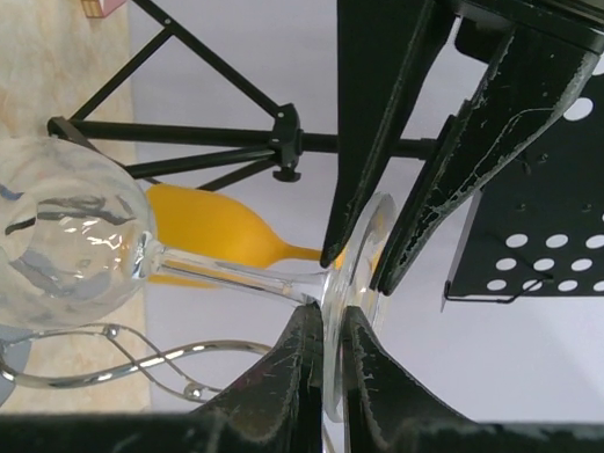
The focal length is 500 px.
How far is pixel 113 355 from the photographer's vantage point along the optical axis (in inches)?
28.43

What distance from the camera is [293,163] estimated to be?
0.50 metres

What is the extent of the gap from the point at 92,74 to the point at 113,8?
0.08m

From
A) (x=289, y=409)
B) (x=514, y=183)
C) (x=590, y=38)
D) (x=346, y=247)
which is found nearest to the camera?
(x=289, y=409)

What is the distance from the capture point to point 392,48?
126 millimetres

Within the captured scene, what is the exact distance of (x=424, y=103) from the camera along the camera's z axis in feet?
2.23

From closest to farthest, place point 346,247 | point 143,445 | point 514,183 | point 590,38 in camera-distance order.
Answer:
point 143,445
point 590,38
point 346,247
point 514,183

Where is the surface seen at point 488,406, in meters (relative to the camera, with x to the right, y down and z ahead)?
(0.303, 0.291, 0.778)

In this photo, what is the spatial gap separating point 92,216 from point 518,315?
70.9 centimetres

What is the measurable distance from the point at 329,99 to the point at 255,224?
362 mm

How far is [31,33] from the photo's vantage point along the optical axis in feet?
1.72

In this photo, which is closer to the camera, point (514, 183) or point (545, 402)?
point (514, 183)

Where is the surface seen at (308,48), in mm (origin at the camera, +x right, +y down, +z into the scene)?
(11, -241, 687)

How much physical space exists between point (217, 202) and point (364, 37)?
0.927 feet

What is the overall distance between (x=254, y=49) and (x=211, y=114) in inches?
4.27

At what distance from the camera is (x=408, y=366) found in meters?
0.78

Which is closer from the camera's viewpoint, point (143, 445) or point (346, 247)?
point (143, 445)

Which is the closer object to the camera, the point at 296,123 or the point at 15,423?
the point at 15,423

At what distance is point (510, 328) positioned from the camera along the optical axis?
2.434 ft

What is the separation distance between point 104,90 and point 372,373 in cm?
52.5

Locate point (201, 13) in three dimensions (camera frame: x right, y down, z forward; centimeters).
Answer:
(-13.4, -28.6, 69.3)

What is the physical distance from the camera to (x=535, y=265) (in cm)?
54.7

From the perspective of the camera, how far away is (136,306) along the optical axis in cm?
78.5
